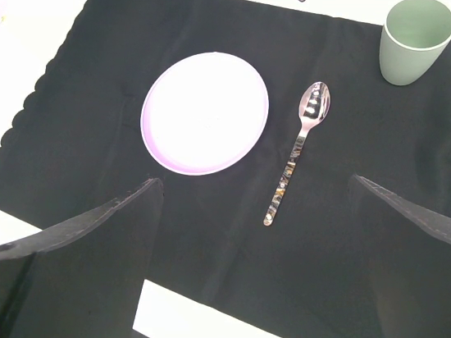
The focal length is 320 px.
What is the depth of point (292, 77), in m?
0.490
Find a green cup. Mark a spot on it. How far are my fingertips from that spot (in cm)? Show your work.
Where the fingertips would meet: at (254, 185), depth ~ 14.9 cm
Green cup: at (417, 30), depth ~ 41.2 cm
Forward = object depth - fingertip depth = 41.2 - 14.9 = 26.3 cm
Right of the fingertips ~ 20.9 cm
Down from the fingertips ~ -16.9 cm
Straight-line distance = sqrt(forward**2 + right**2 + down**2) = sqrt(26.3**2 + 20.9**2 + (-16.9)**2) = 37.6 cm
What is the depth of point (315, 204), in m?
0.421
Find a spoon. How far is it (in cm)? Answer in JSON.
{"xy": [314, 107], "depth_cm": 44.6}
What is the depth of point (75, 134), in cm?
53.6
